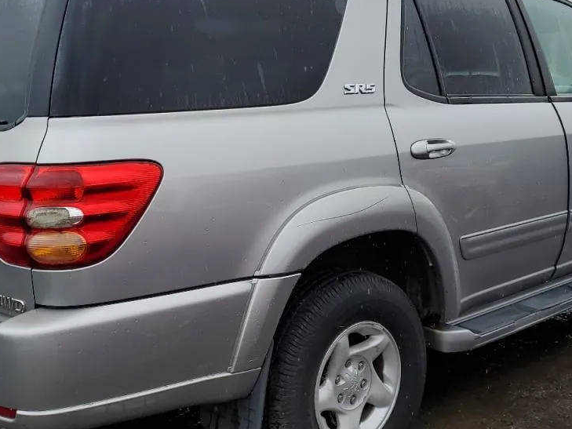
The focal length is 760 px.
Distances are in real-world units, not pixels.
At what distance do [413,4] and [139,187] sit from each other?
1518 mm

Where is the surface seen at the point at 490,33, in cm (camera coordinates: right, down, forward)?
(93, -82, 345)

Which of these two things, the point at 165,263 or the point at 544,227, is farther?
the point at 544,227

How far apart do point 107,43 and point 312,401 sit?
1.33 metres

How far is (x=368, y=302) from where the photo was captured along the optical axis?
2.69 metres

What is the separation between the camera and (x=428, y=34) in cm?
310

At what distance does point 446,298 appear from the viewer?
3.05 m

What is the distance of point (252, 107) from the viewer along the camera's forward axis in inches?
97.4

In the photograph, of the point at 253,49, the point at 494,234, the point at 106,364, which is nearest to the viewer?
the point at 106,364

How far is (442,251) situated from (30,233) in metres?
1.58

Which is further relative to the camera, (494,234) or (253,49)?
(494,234)

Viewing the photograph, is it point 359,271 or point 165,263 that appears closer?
point 165,263

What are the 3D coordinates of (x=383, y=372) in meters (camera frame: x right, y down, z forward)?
(0.37, 0.61, 2.88)

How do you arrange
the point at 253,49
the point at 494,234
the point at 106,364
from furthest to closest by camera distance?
the point at 494,234 > the point at 253,49 > the point at 106,364

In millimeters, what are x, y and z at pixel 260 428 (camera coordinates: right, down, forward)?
(-84, 713, 2503)

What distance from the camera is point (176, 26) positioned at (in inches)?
93.4

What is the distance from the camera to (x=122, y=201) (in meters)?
2.12

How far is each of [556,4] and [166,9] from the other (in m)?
2.44

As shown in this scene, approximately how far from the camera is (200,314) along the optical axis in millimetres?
2262

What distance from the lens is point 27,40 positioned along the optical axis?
7.65 ft

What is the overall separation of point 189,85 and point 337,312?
0.91 metres

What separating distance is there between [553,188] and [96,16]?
2.22 metres

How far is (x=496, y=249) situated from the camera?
10.6 feet
